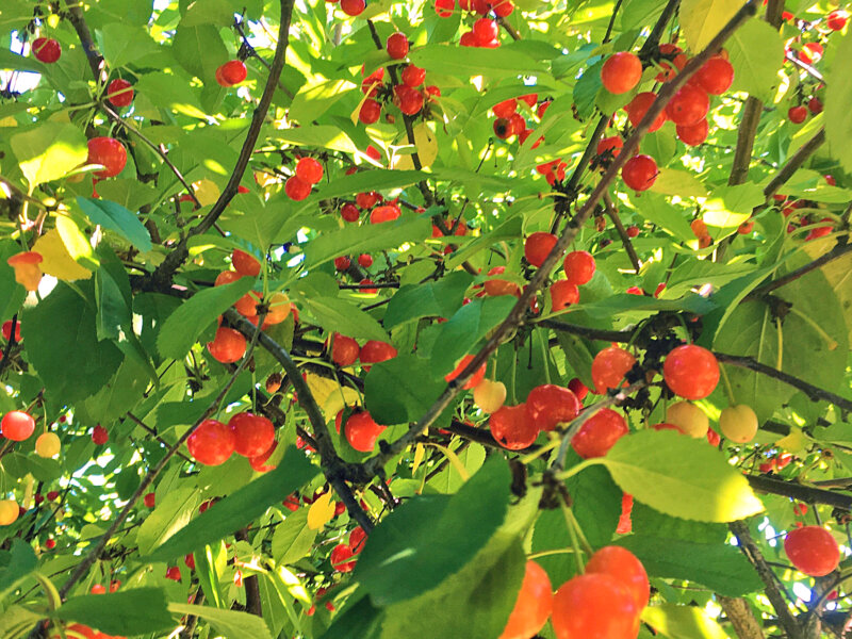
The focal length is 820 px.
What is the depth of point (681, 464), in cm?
16.1
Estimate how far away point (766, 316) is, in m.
0.267
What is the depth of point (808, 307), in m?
0.264
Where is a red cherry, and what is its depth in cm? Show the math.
Pixel: (622, 571)
Opposite edges: (597, 551), (650, 594)
Size in pixels = sqrt((650 - 597)**2 + (594 - 551)**2) = 68 px
True size ~ 1.3 cm
Depth = focal length * true size / size in pixels = 820 * 1.3 / 68 = 15.7 cm
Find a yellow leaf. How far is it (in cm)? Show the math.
Pixel: (59, 258)
Opposite edges: (42, 235), (76, 279)
Size in pixels = sqrt((76 - 42)**2 + (279 - 235)**2) = 56 px
True size ~ 1.8 cm
Depth = focal length * true size / size in pixels = 820 * 1.8 / 56 = 26.4 cm
